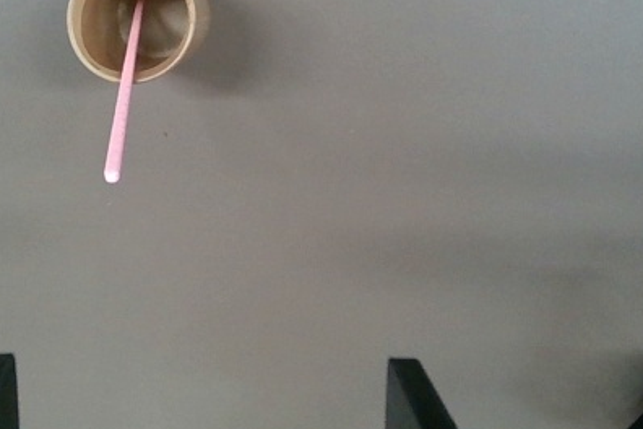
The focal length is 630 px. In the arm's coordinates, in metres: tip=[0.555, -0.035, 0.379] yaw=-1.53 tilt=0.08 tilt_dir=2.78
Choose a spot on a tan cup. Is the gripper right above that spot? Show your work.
Tan cup: at (164, 28)
Going straight down, the gripper lands at: (246, 128)
Offset right in the picture ≈ -0.065 m
Offset up in the picture ≈ 0.086 m
Picture right, in the arm's axes = (cos(yaw), sin(yaw)) = (cos(-1.53), sin(-1.53)) = (0.041, -0.999)
Picture up, in the arm's axes = (-sin(yaw), cos(yaw)) = (0.999, 0.041)
Move = offset right · picture right + offset up · picture up = -0.065 · (0.041, -0.999) + 0.086 · (0.999, 0.041) = (0.083, 0.068) m
Goal = tip + move = (0.555, -0.035) + (0.083, 0.068) = (0.638, 0.033) m
Distance to move = √(0.083² + 0.068²) = 0.107 m
Lined up (within 0.02 m)? 0.107 ≥ 0.02, so no
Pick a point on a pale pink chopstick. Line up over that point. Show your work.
Pale pink chopstick: at (112, 164)
Going straight down, the gripper lands at: (246, 128)
Offset right in the picture ≈ -0.065 m
Offset up in the picture ≈ 0.016 m, ignoring height (the point only appears below the landing spot because of the viewpoint)
Picture right, in the arm's axes = (cos(yaw), sin(yaw)) = (cos(-1.53), sin(-1.53)) = (0.041, -0.999)
Picture up, in the arm's axes = (-sin(yaw), cos(yaw)) = (0.999, 0.041)
Move = offset right · picture right + offset up · picture up = -0.065 · (0.041, -0.999) + 0.016 · (0.999, 0.041) = (0.013, 0.066) m
Goal = tip + move = (0.555, -0.035) + (0.013, 0.066) = (0.568, 0.031) m
Distance to move = √(0.013² + 0.066²) = 0.067 m
Already lined up (within 0.02 m)? 0.067 ≥ 0.02, so no
